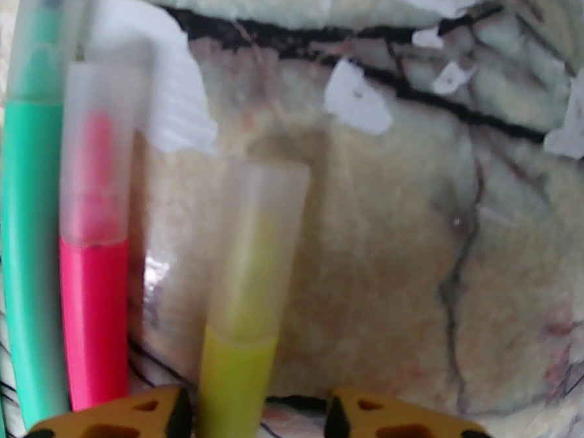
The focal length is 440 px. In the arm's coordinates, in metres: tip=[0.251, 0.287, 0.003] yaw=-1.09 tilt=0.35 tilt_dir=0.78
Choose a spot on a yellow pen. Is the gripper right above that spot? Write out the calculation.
Yellow pen: at (236, 371)
Spot straight below the gripper: (269, 371)
Gap right in the picture ≈ -0.007 m
Gap up in the picture ≈ 0.007 m
Picture right, in the arm's axes = (cos(yaw), sin(yaw)) = (cos(-1.09), sin(-1.09)) = (0.462, -0.887)
Picture up, in the arm's axes = (-sin(yaw), cos(yaw)) = (0.887, 0.462)
Move = gap right · picture right + gap up · picture up = -0.007 · (0.462, -0.887) + 0.007 · (0.887, 0.462) = (0.003, 0.009) m
Goal = tip + move = (0.251, 0.287) + (0.003, 0.009) = (0.254, 0.296) m
Length of the move = √(0.003² + 0.009²) = 0.009 m
Lined up (within 0.02 m)? 0.009 < 0.02, so yes
